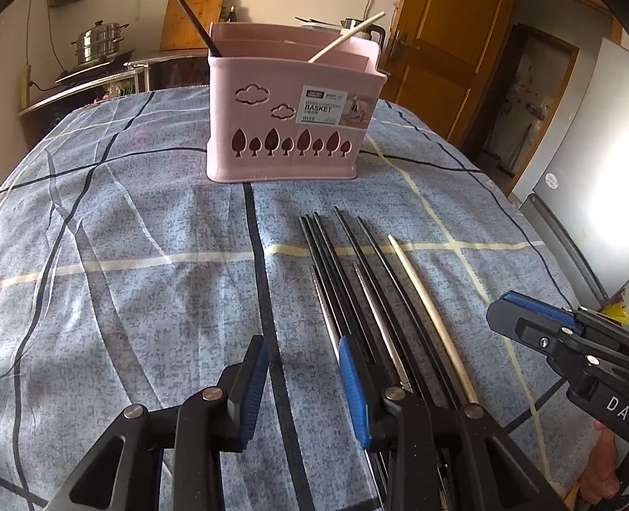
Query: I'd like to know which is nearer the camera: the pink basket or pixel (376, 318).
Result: pixel (376, 318)
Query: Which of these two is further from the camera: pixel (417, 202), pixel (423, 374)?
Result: pixel (417, 202)
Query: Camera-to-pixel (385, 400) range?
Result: 7.3 centimetres
